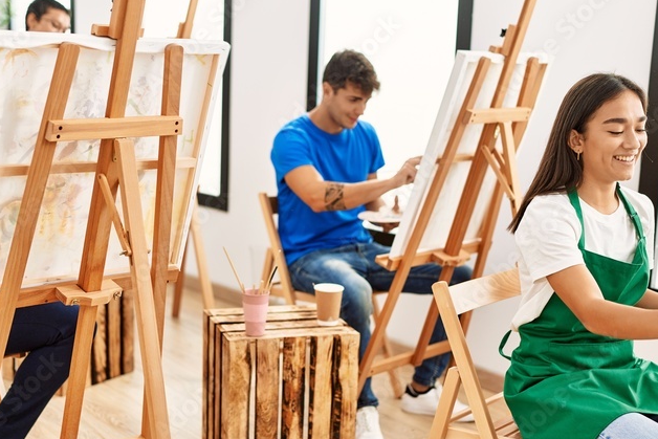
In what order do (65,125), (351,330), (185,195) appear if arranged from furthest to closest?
(351,330), (185,195), (65,125)

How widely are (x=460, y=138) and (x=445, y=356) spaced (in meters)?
1.00

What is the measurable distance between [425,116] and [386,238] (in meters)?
0.64

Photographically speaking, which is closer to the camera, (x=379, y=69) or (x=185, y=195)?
(x=185, y=195)

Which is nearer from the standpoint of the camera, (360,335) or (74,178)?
(74,178)

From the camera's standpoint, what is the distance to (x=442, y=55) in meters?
3.77

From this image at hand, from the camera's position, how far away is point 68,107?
1.87 m

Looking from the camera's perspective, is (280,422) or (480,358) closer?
(280,422)

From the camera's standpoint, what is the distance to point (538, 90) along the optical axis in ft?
9.63

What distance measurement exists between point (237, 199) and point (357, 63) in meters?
1.58

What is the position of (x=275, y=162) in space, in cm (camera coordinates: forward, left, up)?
(332, 19, 20)

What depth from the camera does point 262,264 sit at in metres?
4.08

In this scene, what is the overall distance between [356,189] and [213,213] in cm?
179

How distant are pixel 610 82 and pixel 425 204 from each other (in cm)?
80

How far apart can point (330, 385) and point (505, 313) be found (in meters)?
1.02

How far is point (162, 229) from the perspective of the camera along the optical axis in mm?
2080

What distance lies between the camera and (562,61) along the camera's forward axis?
10.8 feet

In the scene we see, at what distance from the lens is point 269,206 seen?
3414mm

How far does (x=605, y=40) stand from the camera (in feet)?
10.4

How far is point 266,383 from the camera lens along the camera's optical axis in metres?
2.59

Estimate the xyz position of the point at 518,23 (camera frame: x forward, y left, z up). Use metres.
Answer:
(2.72, -0.53, 0.55)

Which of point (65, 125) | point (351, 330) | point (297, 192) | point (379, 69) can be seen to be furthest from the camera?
point (379, 69)

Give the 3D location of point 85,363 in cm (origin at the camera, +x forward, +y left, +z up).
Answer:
(213, 56, -33)
